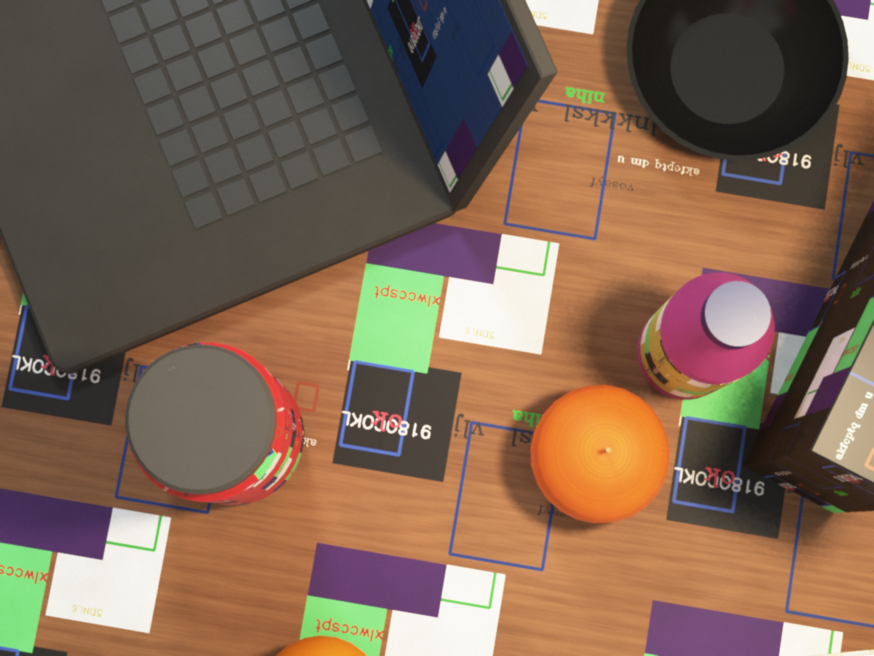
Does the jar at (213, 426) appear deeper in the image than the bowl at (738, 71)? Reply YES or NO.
NO

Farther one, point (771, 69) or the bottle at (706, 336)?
point (771, 69)

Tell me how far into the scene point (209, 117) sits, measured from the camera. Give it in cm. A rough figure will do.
90 cm

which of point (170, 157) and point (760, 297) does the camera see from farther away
point (170, 157)

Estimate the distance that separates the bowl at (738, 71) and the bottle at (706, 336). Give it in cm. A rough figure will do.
22 cm

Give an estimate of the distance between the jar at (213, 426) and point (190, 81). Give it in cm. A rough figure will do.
24 cm

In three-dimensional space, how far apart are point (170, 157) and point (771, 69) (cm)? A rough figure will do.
34 cm

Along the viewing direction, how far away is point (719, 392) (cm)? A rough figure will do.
89 cm

